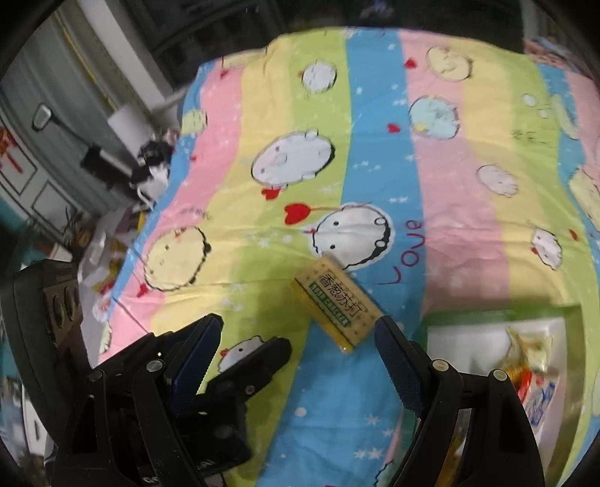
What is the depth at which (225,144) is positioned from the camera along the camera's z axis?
0.481 meters

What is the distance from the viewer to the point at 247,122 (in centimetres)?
45.8

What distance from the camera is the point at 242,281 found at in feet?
1.017

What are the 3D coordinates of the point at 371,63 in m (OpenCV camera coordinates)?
(0.149, -0.391, 0.329)

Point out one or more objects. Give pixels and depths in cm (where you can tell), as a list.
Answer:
- sheet (450, 209): 26.7 cm
- green-rimmed box (499, 337)

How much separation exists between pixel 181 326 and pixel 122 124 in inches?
40.48

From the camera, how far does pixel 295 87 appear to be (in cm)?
39.6

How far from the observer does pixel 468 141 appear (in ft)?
1.046

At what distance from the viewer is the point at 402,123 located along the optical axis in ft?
1.214

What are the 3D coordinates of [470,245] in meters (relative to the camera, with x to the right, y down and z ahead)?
(0.218, -0.014, 0.234)

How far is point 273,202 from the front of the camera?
36.8cm

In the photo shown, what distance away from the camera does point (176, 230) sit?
1.319 ft

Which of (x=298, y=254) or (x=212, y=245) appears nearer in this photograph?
(x=298, y=254)

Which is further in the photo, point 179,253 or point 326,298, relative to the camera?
point 179,253

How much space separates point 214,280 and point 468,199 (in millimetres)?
395

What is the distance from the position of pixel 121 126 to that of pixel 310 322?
1154mm

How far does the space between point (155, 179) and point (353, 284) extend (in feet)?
2.074

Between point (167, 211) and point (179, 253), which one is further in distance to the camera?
point (167, 211)
